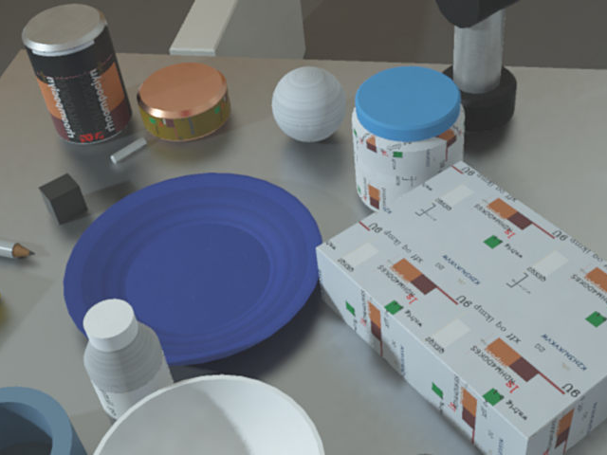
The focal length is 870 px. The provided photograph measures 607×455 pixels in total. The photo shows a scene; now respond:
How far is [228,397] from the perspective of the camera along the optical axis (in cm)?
55.6

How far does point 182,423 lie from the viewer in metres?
0.560

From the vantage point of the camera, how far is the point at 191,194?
2.423ft

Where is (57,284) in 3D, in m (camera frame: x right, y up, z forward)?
(-0.196, -0.046, 0.700)

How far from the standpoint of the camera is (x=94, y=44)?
29.93 inches

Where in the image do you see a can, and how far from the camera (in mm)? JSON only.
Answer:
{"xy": [78, 73], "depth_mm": 766}

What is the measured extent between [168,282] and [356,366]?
0.167m

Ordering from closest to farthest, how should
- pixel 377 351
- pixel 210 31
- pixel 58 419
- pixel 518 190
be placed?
1. pixel 58 419
2. pixel 377 351
3. pixel 518 190
4. pixel 210 31

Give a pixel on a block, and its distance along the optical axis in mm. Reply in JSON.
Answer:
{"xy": [64, 198], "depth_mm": 737}

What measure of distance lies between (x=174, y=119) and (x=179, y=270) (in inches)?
6.52

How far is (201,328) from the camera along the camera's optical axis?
649 millimetres

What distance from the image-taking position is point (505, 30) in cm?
256.1

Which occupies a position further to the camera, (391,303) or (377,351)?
(377,351)

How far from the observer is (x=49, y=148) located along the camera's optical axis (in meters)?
0.827

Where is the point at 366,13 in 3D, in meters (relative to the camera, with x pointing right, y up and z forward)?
(0.195, 0.660, 2.698)

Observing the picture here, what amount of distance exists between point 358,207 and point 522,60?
6.126ft

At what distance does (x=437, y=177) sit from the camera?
661 millimetres

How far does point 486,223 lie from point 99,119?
37.9 cm

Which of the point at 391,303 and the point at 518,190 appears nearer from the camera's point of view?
the point at 391,303
